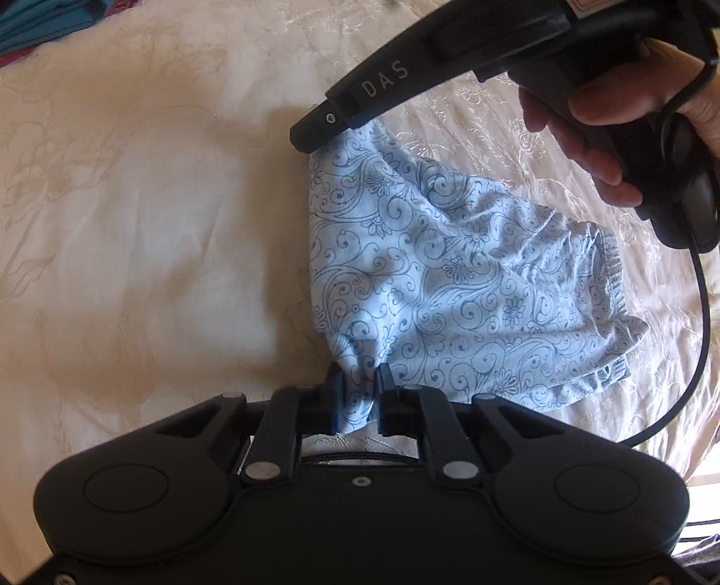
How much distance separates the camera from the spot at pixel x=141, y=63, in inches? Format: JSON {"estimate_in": 6.7}
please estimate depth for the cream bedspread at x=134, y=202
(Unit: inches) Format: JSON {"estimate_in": 5.7}
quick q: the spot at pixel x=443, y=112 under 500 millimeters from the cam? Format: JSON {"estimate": true}
